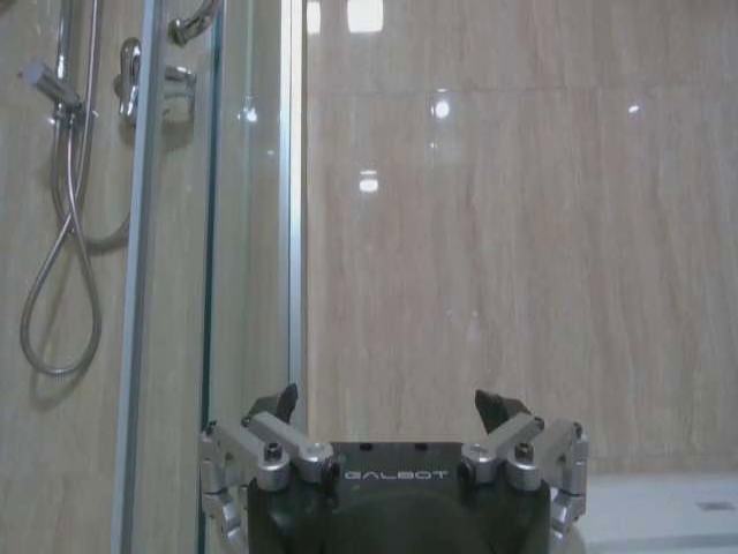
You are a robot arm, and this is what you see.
Order pixel [378, 308] and pixel [106, 67] by distance to the camera: which is closest?
pixel [378, 308]

Guess how far pixel [528, 212] is from the lens. In inches, please. Round it. Number only.
28

Pixel [556, 371] is how far from the camera? In inches, please. Round it. Number only.
28

Say the depth of pixel [421, 141]. In inches, please. Round it. Number only.
28

distance from pixel [111, 107] to pixel [421, 141]? In inches, please. Round it. Number only.
25

What distance is pixel [111, 107] from the camera at? In inches, please. Round it. Number only.
30

What's the distance to pixel [429, 40] from the camera position? In inches, please. Round it. Number only.
31

distance from pixel [106, 67] to pixel [528, 212]? In inches, please. Round it. Number only.
35

